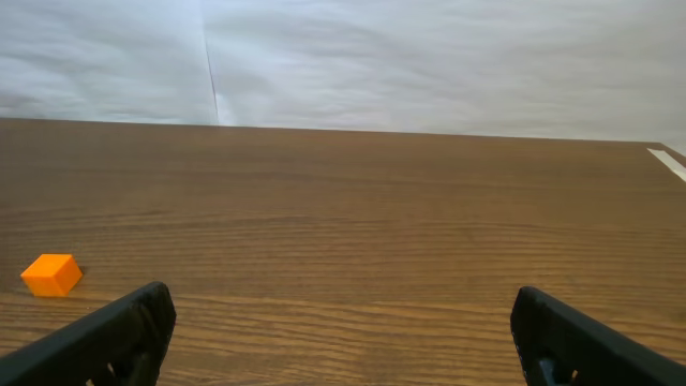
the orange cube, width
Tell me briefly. About 4.3 cm, judging by the image.
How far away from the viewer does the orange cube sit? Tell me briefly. 28.9 cm or so.
